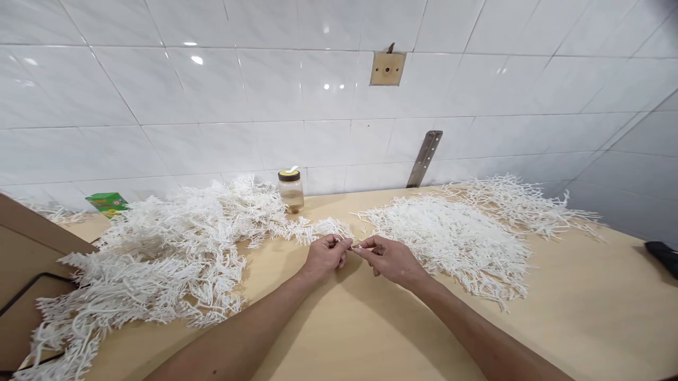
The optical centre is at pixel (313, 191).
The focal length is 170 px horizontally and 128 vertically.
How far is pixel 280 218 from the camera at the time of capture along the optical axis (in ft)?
1.606

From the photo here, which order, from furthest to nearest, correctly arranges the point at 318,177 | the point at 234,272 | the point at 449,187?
the point at 449,187, the point at 318,177, the point at 234,272

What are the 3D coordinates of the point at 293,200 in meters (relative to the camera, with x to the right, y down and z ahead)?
(-0.064, 0.041, 0.549)

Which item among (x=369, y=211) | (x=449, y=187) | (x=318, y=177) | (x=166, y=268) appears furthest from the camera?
(x=449, y=187)

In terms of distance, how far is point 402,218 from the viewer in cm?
47.3

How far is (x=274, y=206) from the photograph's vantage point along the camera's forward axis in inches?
19.40

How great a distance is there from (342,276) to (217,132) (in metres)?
0.598

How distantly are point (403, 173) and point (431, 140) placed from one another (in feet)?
0.579

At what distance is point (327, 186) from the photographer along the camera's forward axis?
673 mm

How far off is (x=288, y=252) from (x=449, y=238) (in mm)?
403

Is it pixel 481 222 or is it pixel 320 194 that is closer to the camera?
pixel 481 222

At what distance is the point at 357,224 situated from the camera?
0.506 metres

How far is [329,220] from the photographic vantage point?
1.397ft

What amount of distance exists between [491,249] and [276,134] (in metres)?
0.682

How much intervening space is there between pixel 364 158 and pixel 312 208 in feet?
1.041

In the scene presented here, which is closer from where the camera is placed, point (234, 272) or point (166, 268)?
point (166, 268)

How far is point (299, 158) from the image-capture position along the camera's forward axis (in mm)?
592

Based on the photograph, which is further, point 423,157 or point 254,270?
point 423,157

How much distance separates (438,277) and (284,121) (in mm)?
640

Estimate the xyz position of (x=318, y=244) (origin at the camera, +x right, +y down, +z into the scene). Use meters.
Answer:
(0.012, 0.150, 0.358)

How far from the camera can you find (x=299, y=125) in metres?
0.513

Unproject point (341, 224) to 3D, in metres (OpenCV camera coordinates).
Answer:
(0.083, 0.125, 0.477)

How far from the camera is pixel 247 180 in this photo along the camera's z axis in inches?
22.92
